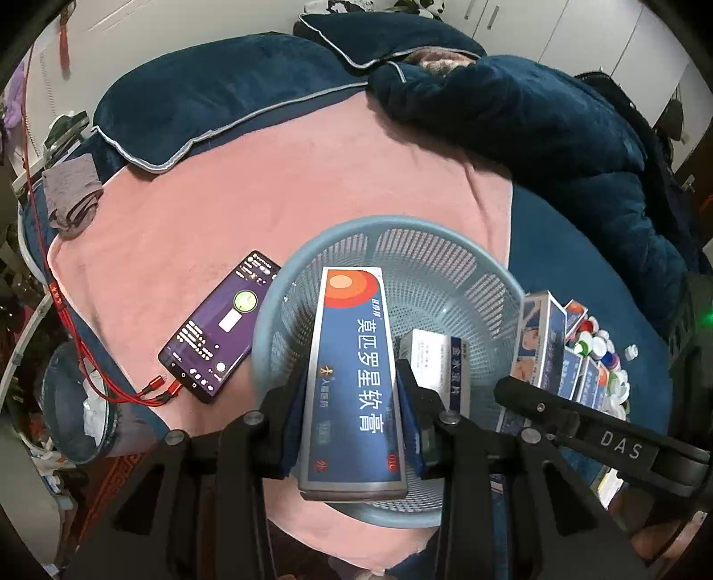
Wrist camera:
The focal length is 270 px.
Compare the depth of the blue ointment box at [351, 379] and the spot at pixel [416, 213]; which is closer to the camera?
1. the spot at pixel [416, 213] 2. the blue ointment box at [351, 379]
2.
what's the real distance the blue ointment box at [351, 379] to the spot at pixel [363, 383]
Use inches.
0.2in
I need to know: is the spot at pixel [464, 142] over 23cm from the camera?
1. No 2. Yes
2.
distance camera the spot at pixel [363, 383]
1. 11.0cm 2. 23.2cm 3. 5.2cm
1.
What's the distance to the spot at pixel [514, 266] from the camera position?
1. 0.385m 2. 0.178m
1.
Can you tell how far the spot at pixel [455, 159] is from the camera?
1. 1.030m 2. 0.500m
2.
